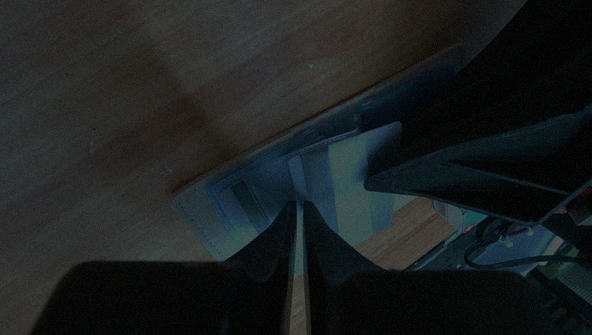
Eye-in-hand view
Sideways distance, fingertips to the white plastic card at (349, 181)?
25mm to the right
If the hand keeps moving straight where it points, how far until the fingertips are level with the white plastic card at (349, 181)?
7mm
